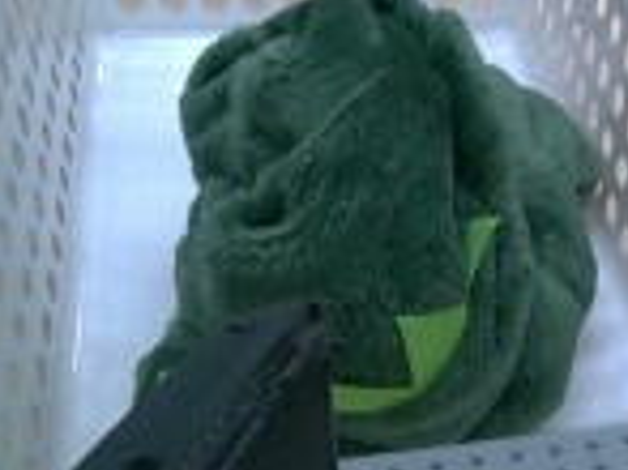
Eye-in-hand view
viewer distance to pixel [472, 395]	7.4 inches
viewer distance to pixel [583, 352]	9.8 inches
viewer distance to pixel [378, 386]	7.0 inches
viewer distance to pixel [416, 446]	7.8 inches
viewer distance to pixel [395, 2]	9.3 inches
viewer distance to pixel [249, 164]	7.7 inches
